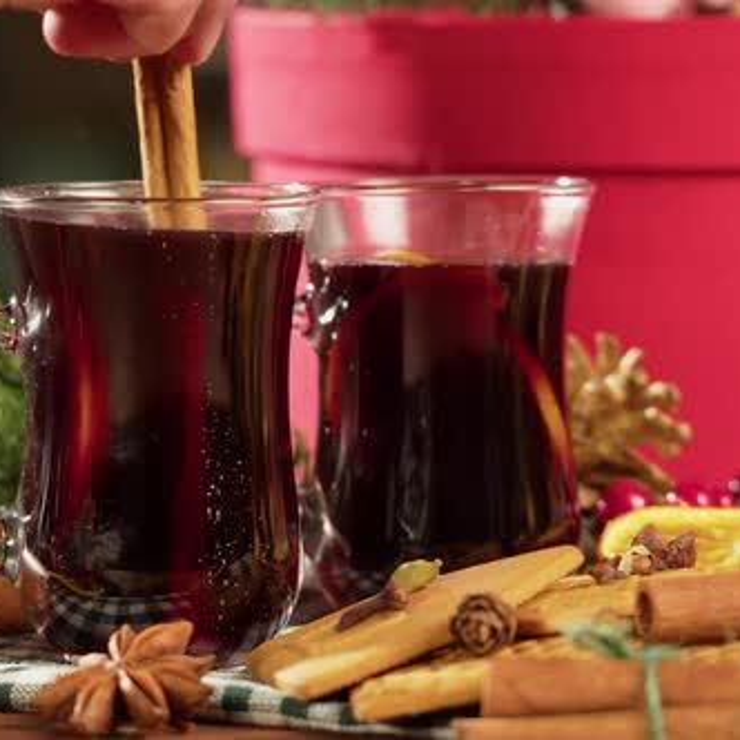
- Compute the depth of the glass mug with handle at (128,415) in camera coordinates. Don't use digits.
- Eight hundred fourteen millimetres
